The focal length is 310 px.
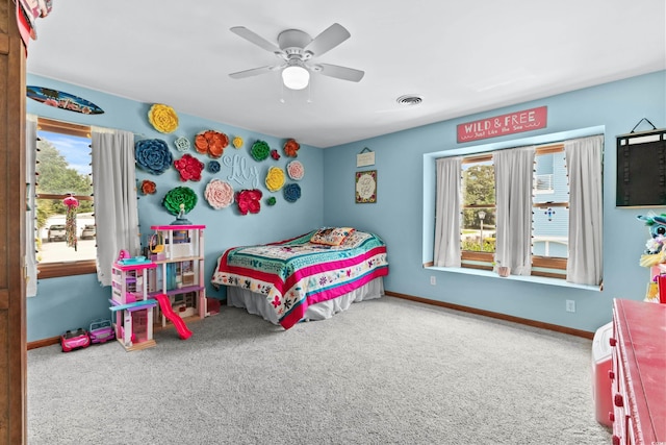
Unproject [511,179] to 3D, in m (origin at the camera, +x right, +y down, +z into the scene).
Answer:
(2.06, -0.49, 3.60)

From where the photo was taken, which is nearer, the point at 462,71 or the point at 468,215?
the point at 462,71

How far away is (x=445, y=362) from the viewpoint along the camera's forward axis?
2518 millimetres

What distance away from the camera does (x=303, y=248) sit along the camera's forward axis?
421 centimetres

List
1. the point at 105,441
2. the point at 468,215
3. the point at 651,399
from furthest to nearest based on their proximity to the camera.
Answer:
the point at 468,215 → the point at 105,441 → the point at 651,399

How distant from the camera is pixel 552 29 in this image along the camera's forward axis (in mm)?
2043

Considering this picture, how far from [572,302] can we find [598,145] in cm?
156

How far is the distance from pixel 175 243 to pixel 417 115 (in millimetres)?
3159

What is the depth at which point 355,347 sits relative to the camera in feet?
9.16

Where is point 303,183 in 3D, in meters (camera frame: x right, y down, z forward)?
(-0.49, -0.64, 5.15)

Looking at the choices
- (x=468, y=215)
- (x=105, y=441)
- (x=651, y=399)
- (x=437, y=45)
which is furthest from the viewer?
(x=468, y=215)

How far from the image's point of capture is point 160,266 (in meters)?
3.34

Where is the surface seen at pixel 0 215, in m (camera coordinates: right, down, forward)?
(-1.09, -0.02, 1.02)

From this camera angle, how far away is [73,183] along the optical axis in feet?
9.86

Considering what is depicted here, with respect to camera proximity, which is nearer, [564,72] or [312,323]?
[564,72]

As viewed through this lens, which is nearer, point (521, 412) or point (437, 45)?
point (521, 412)

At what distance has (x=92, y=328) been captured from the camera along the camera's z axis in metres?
2.92

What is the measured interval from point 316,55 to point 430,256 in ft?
10.1

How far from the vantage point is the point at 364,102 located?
131 inches

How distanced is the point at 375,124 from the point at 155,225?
2.92 m

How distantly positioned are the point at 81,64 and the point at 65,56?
0.38ft

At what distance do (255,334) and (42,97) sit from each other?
2.87m

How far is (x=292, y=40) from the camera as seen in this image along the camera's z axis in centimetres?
211
